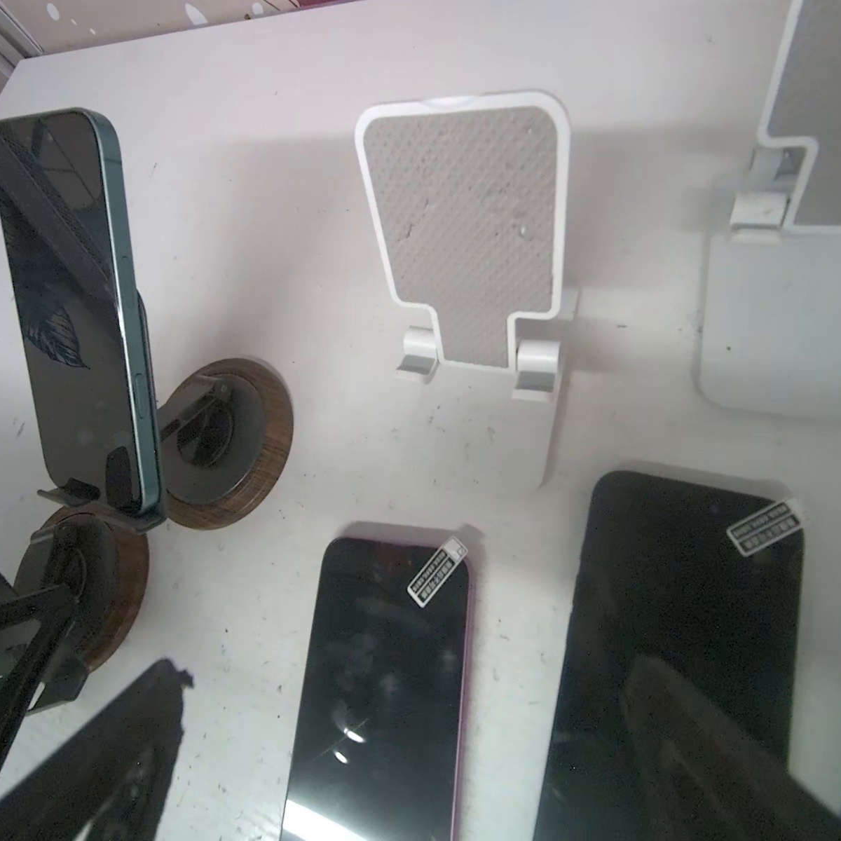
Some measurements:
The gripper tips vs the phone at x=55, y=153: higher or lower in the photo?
lower

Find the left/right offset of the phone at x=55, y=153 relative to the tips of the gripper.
left 5.0 in

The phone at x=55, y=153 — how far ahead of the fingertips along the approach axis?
around 5.3 in

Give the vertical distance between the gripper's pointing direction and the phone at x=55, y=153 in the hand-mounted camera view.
up 3.5 in

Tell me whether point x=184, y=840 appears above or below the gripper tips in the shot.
below

